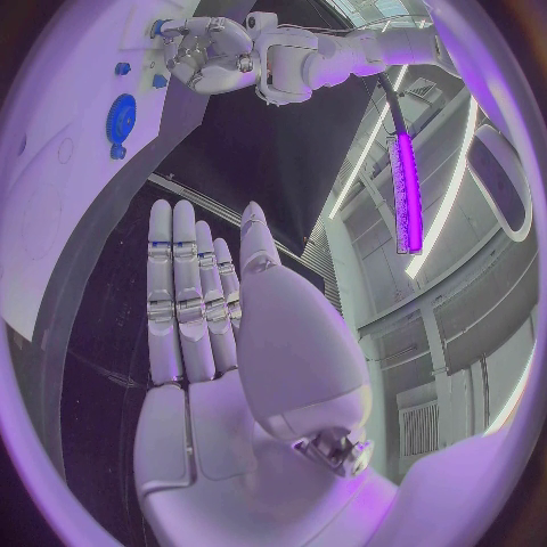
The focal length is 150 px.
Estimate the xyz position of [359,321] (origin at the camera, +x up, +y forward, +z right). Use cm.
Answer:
(-51.6, 179.5, 119.5)

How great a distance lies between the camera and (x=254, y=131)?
2.872 feet

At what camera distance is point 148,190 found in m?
0.669

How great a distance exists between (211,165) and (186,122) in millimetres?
544

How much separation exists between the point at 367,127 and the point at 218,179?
344.7cm

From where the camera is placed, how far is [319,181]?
47.72 inches

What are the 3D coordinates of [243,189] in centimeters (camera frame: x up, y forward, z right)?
(48.5, 105.2, -18.6)

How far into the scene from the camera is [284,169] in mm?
1071

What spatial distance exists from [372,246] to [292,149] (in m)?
2.334

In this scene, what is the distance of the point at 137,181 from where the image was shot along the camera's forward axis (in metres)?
0.256

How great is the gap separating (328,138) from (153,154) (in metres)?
1.268

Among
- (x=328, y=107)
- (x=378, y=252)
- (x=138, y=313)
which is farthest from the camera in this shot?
(x=378, y=252)

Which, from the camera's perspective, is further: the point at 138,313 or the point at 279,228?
the point at 279,228

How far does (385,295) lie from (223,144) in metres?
2.706

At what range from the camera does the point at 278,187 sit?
1.130m

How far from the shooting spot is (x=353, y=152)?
2526 mm

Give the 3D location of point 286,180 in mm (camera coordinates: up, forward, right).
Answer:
(579, 1120, 138)

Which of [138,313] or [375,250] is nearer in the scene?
[138,313]

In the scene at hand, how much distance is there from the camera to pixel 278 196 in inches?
45.92

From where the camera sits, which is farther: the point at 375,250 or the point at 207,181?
the point at 375,250

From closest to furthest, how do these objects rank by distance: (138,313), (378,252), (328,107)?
1. (138,313)
2. (328,107)
3. (378,252)

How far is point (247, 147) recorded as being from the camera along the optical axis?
0.918 m

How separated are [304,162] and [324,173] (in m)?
0.219
